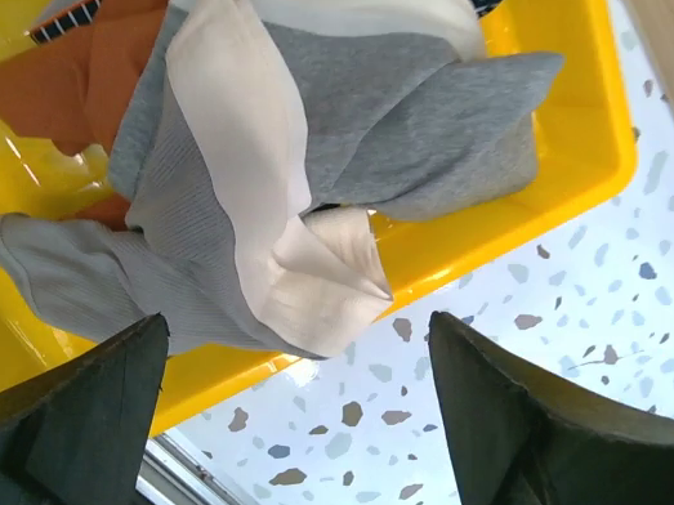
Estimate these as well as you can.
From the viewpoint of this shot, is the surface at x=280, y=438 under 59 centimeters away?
Yes

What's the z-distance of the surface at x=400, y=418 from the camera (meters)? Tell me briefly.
Measured from the camera, the surface at x=400, y=418 is 0.373 meters away.

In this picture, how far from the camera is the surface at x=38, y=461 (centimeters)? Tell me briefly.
Relative to the camera, the surface at x=38, y=461 sits at a depth of 7.9 centimeters.

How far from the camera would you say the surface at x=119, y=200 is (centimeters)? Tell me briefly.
The estimated depth of the surface at x=119, y=200 from the camera is 25.7 centimeters.

